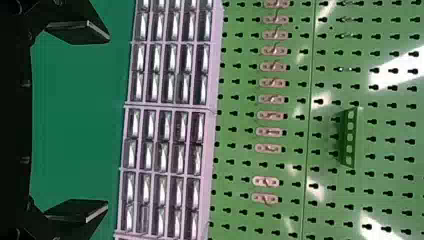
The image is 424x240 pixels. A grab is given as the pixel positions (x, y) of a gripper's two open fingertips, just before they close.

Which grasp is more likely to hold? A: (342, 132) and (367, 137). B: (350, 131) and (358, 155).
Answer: A

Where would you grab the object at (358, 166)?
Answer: [[340, 126], [368, 132]]

